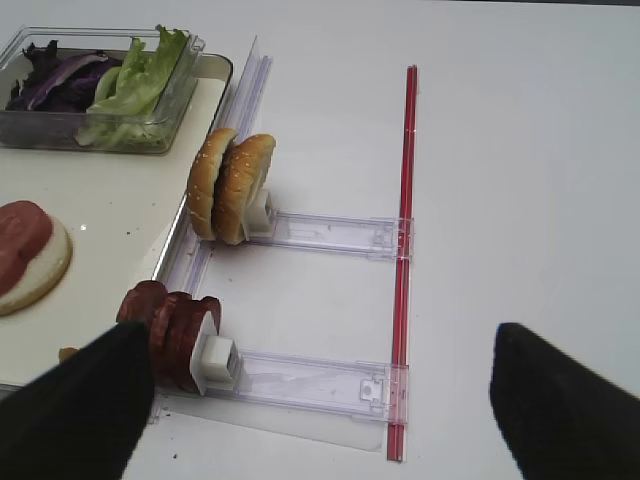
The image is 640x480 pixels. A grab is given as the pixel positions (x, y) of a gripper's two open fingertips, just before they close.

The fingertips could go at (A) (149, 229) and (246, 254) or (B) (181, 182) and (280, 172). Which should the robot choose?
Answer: B

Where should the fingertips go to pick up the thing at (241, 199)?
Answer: [[186, 170], [276, 192]]

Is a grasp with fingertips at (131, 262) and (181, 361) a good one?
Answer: No

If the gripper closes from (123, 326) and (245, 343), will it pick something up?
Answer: Yes

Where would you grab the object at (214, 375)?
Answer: [[122, 333], [241, 336]]

